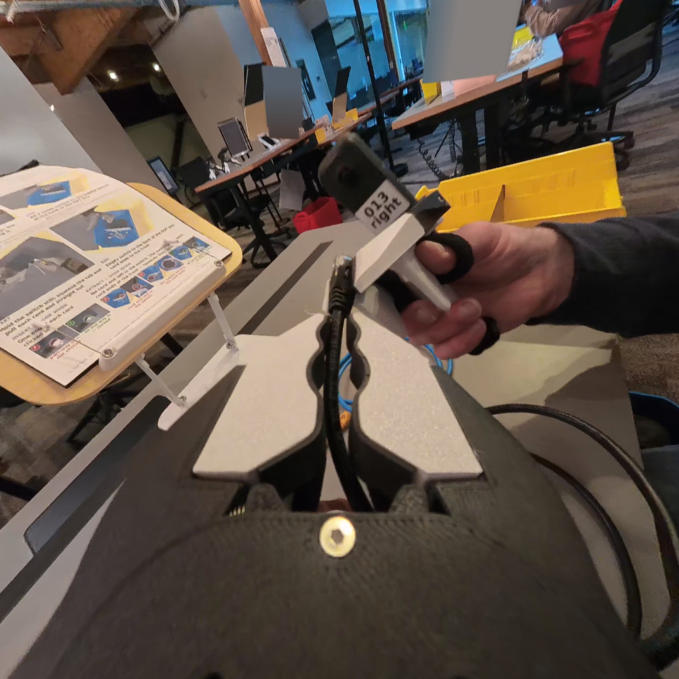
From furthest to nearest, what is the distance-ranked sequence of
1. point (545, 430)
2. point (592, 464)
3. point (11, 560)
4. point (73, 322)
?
point (11, 560) → point (73, 322) → point (545, 430) → point (592, 464)

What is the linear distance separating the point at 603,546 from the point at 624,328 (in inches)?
6.76

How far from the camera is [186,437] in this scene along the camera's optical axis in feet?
0.232

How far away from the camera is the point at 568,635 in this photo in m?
0.039

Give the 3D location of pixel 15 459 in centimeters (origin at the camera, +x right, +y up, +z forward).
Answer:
(-222.1, -82.4, 195.0)

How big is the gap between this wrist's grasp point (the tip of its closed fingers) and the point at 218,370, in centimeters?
45.7

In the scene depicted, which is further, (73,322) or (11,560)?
(11,560)

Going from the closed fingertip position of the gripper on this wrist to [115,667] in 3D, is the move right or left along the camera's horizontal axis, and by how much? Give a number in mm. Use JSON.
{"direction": "left", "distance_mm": 29}

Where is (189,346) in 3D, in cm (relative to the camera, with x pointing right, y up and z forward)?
(-35.5, -1.6, 67.4)

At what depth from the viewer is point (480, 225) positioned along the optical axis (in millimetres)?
192

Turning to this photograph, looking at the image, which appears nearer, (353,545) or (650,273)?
(353,545)

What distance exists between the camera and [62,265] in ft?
1.222

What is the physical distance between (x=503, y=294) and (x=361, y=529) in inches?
8.59

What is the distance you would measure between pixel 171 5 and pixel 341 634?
6798 millimetres

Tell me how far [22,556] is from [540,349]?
73.2 cm

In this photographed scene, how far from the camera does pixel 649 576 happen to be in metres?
0.184

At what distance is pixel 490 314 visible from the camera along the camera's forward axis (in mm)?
222

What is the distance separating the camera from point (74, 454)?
1736mm

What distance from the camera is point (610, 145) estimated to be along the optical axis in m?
0.416

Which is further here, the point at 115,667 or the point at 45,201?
the point at 45,201

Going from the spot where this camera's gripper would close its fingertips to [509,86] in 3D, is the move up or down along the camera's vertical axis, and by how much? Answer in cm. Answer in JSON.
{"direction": "up", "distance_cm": 114.5}

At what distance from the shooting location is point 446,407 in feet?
0.257

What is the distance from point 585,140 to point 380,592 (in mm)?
3017

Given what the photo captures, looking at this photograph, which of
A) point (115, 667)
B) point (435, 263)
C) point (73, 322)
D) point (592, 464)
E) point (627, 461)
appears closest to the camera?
point (115, 667)

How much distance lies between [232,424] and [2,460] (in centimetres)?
314.9

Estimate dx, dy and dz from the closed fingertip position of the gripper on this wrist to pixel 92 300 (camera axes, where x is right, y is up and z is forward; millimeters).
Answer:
(-317, 40, 223)

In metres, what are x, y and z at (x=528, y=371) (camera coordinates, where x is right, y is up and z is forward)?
(0.210, -0.036, 0.316)
